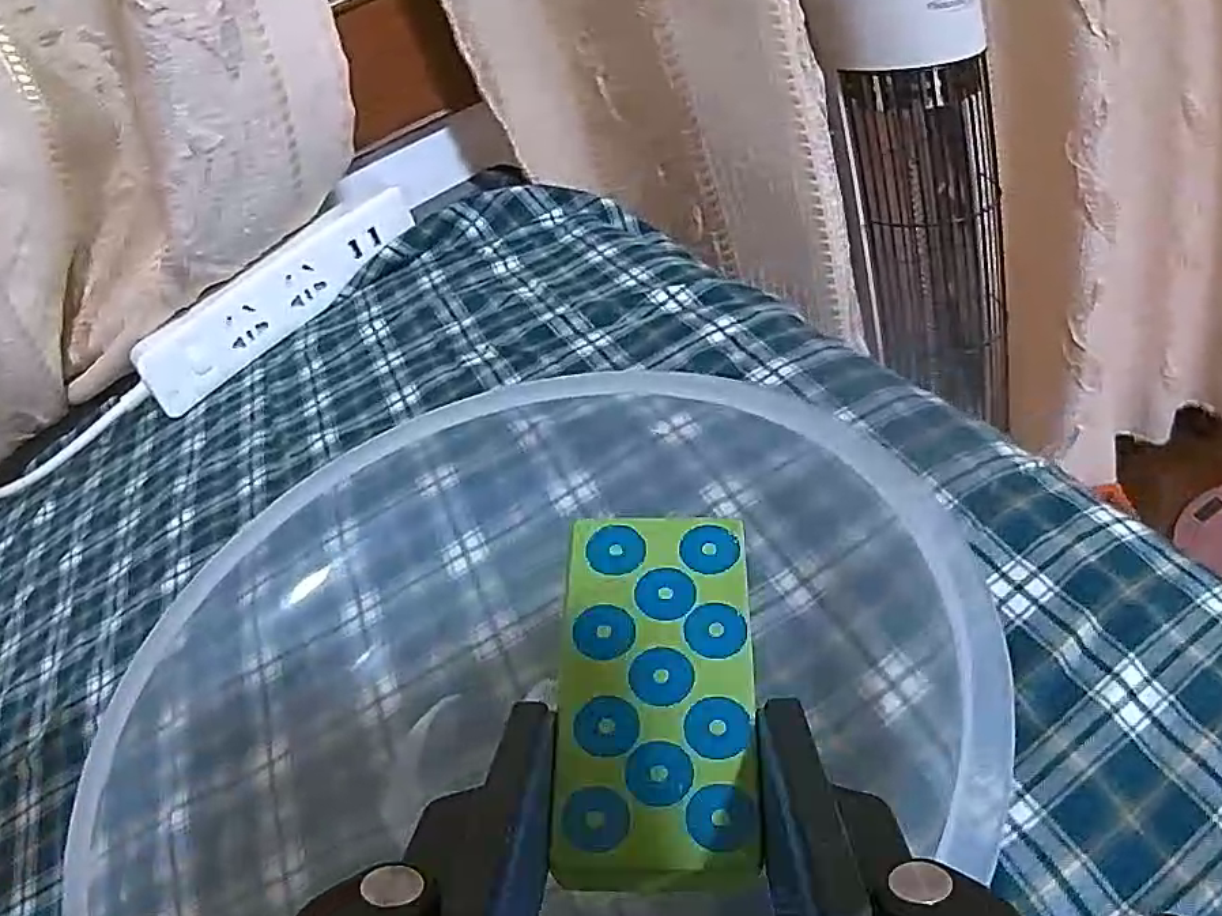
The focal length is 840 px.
Q: Which side of the green dotted block at [655, 750] needs a block so the white power strip at [291, 283] can't slide sideways into it, right or left, from the camera's view?
A: left
Q: Does the white power strip at [291, 283] miss out on being the more distant of it and the green dotted block at [655, 750] from the lens?
A: no
Q: With a dark bar growing down from the image's top, would the white power strip at [291, 283] stay uncovered longer than the green dotted block at [655, 750]?
A: no
Q: Approaching the white power strip at [291, 283] to sweep it over to the green dotted block at [655, 750]: come at it from the right or left, in camera terms?
A: left
